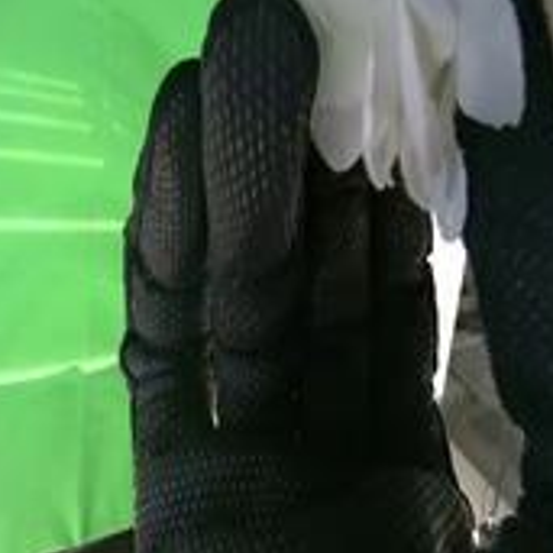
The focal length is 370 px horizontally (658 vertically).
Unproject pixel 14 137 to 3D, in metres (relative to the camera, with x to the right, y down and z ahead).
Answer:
(-0.658, -0.197, 0.923)

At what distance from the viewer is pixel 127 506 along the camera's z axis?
4.388 ft

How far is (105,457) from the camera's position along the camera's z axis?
1238mm

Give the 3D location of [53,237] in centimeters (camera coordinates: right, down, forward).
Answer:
(-60.9, -6.0, 101.0)

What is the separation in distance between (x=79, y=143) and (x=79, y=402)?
1.476 ft

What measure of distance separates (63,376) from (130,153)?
0.421 metres

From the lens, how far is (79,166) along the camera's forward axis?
1008 mm

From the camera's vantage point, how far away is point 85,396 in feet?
3.778

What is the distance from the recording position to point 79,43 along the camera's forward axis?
3.114 ft

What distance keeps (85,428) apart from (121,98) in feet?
1.940

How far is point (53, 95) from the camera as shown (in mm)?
945

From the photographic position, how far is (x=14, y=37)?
888mm

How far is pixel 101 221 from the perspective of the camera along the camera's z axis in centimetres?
107.2

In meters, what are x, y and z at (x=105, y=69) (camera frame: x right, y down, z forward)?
(-0.466, -0.318, 0.991)

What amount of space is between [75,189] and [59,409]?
38.1cm

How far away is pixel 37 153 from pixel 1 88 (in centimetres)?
11.0

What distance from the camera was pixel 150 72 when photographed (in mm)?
1051

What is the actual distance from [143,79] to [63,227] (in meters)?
0.321
